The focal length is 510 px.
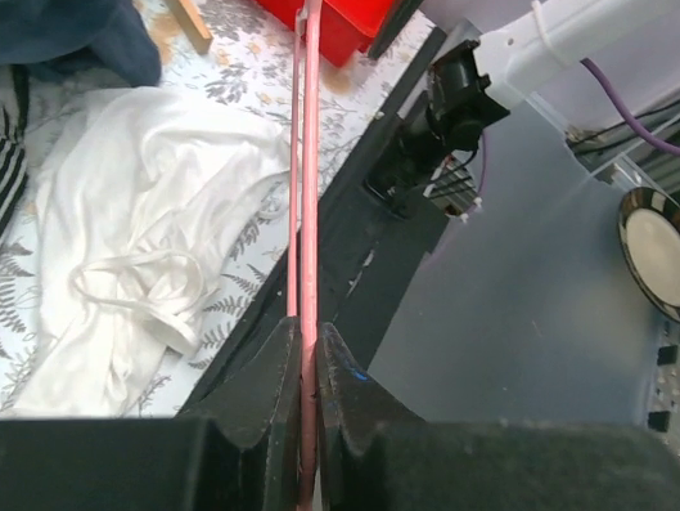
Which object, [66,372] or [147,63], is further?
[147,63]

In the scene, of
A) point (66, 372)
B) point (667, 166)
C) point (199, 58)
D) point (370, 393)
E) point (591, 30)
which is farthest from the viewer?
point (667, 166)

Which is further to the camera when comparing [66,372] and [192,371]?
[192,371]

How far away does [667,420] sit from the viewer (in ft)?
2.19

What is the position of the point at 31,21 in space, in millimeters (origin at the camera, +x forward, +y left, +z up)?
(378, 239, 181)

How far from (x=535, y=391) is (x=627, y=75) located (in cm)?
49.0

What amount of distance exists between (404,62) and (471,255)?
0.28m

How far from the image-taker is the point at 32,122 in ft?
1.41

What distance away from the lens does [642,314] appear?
0.74 meters

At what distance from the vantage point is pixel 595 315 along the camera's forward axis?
696 millimetres

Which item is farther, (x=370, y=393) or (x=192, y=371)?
(x=192, y=371)

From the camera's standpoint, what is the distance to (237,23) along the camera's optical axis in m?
0.58

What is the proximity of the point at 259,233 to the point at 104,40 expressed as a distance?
0.735 feet

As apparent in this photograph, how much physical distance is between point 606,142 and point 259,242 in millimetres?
595

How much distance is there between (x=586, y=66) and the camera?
22.07 inches

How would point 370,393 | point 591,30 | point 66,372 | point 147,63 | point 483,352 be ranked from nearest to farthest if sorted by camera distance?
point 370,393 → point 66,372 → point 591,30 → point 147,63 → point 483,352

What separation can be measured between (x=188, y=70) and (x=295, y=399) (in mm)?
509

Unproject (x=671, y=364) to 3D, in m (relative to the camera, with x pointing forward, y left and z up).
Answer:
(0.726, -0.468, -0.155)

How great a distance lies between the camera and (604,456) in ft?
0.11

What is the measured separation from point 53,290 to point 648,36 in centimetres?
79.6

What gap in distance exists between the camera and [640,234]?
80.0 centimetres

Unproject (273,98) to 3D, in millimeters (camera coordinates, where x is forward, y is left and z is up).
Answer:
(568, 76, 176)

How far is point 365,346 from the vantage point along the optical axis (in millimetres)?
509
